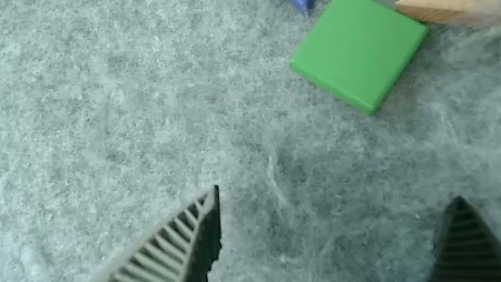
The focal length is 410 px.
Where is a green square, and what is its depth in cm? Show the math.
Position in the image: (360, 45)
Opposite edges: (330, 91), (385, 6)
Span in pixels = sqrt((385 - 330)**2 + (91 - 6)**2) = 101 px
Physical span ~ 3.5 cm
Distance = focal length * physical span / span in pixels = 410 * 3.5 / 101 = 14.2 cm
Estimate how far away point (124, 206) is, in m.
0.17
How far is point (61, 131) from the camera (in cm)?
18.0
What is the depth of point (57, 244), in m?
0.17
